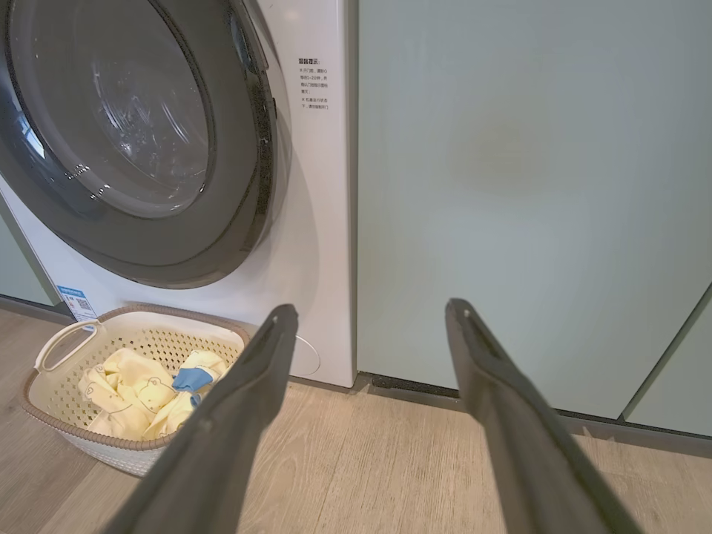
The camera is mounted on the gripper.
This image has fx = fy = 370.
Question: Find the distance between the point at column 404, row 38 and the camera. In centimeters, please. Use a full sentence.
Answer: The point at column 404, row 38 lies at roughly 33.1 cm from the camera.

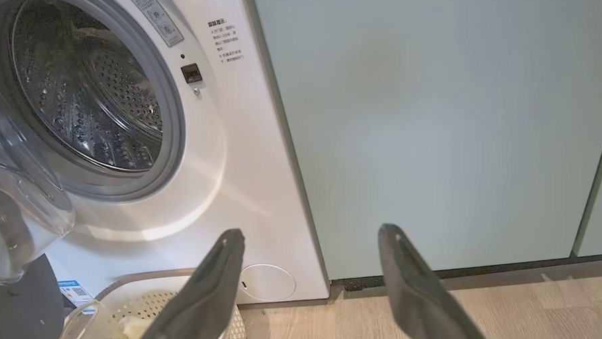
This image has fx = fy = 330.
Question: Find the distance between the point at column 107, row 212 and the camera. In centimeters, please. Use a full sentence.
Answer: The point at column 107, row 212 lies at roughly 59.7 cm from the camera.

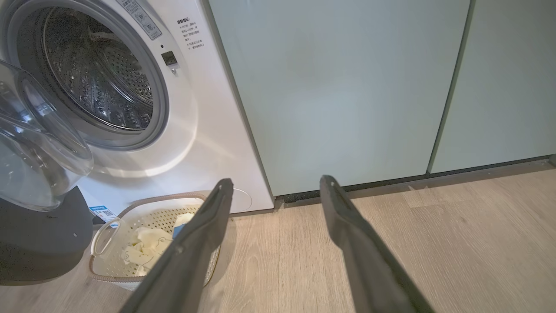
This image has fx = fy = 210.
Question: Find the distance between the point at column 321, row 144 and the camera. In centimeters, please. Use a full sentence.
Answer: The point at column 321, row 144 lies at roughly 50.1 cm from the camera.

